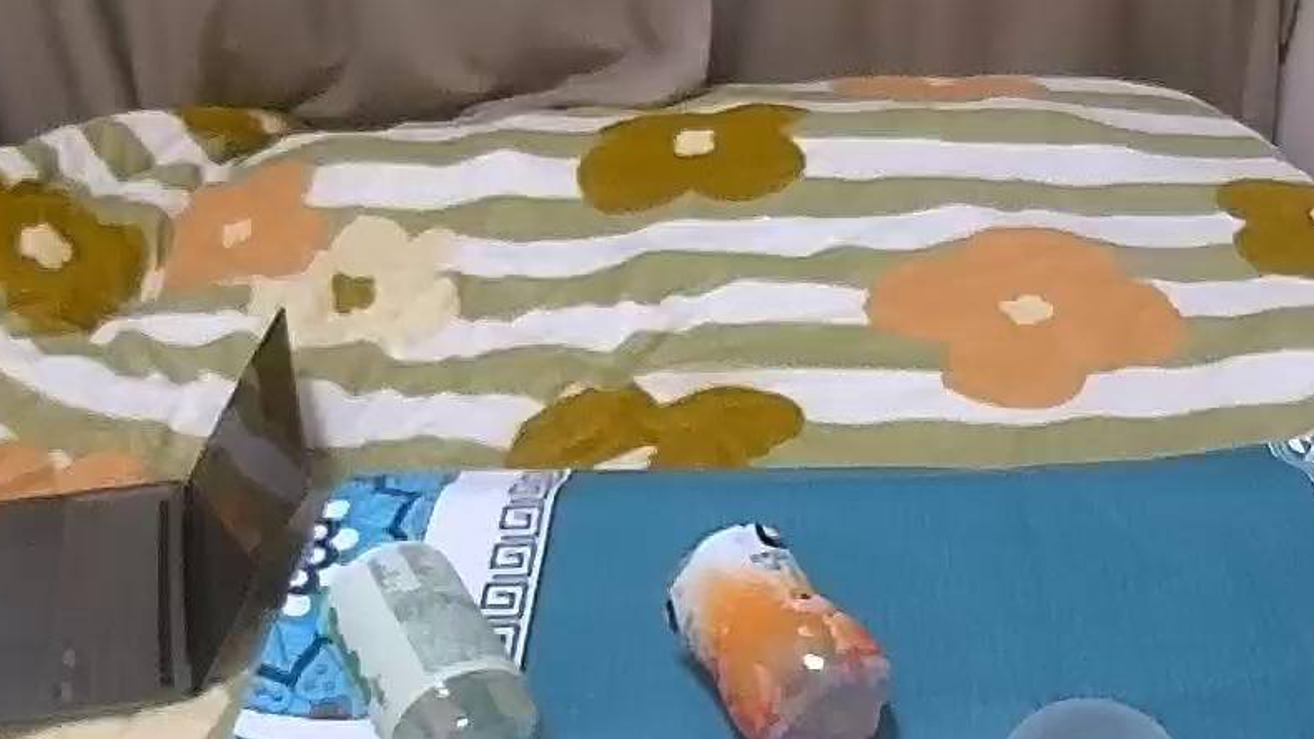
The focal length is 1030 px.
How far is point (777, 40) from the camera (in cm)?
143.6
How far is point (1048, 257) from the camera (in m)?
1.000
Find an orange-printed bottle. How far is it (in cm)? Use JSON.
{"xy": [802, 674], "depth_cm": 35.8}
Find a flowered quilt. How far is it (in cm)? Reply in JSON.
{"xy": [857, 270], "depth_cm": 99.0}
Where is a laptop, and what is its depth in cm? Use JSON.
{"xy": [108, 600], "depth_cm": 69.6}
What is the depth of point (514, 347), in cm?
94.2
